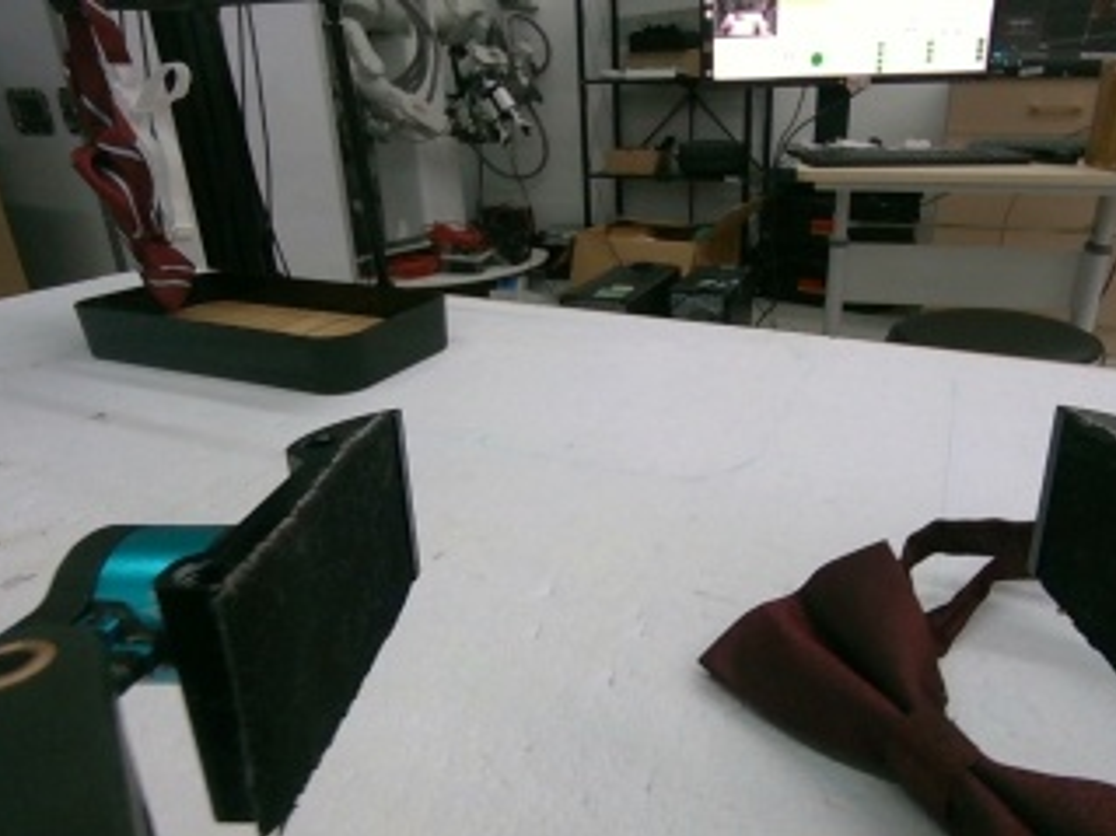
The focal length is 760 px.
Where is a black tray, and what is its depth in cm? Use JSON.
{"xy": [141, 337], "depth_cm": 41.2}
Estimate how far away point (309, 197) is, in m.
2.291
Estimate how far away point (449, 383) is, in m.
0.391
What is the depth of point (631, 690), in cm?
18.9
